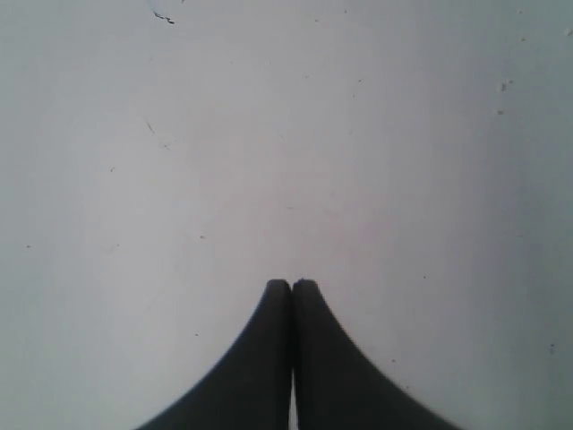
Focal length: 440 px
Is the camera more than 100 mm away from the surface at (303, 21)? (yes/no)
Yes.
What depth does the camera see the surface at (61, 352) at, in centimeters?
About 27.6 cm.
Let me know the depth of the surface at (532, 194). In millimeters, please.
About 285 mm.
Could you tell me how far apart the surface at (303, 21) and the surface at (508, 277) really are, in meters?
About 0.210 m.
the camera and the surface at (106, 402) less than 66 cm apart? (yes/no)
Yes.
